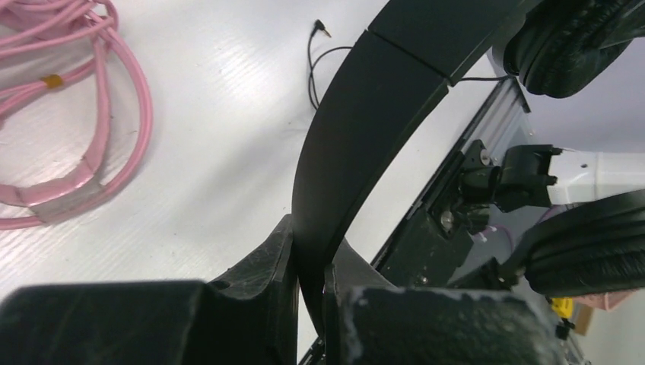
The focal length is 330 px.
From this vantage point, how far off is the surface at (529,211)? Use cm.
roughly 71.3 centimetres
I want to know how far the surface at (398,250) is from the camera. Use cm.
roughly 48.1 centimetres
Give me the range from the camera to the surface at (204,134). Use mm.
roughly 337 millimetres
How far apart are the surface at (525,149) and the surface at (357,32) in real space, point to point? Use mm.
roughly 291 millimetres
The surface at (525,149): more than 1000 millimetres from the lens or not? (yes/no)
no
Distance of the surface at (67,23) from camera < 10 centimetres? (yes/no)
no
